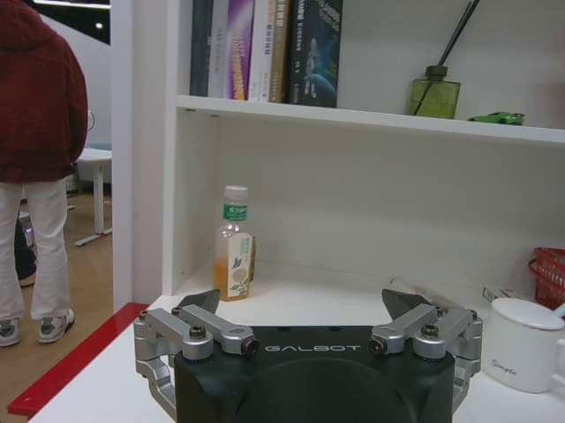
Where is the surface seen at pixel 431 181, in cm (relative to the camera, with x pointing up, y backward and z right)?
(7.6, -76.1, 32.2)

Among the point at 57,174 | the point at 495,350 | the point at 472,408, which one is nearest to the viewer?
the point at 472,408

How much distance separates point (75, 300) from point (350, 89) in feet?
6.78

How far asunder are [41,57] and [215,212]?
1197 mm

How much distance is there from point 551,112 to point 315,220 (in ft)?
1.76

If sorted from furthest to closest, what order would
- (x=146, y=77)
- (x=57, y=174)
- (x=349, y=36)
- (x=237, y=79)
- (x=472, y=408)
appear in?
(x=57, y=174)
(x=146, y=77)
(x=349, y=36)
(x=237, y=79)
(x=472, y=408)

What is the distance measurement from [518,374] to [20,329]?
83.31 inches

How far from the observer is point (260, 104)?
535mm

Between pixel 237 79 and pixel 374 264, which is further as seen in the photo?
pixel 374 264

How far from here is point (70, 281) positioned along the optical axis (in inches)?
90.62

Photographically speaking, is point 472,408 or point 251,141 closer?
point 472,408

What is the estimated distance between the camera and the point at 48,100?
57.23 inches

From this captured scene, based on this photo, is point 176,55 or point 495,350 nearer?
point 495,350

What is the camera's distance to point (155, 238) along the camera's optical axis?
87.5cm

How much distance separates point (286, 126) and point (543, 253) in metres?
0.60

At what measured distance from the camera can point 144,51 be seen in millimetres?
779

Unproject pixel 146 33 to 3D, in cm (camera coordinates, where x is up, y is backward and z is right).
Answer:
(41.1, -77.0, -30.9)

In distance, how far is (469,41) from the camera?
69.7 centimetres

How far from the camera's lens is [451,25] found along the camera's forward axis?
2.275 feet

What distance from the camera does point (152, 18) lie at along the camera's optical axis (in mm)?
762

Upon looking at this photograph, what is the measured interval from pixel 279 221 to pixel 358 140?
0.26 m

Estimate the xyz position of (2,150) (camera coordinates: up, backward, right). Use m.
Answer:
(0.271, -1.402, -1.149)

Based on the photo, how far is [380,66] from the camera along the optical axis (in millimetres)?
723
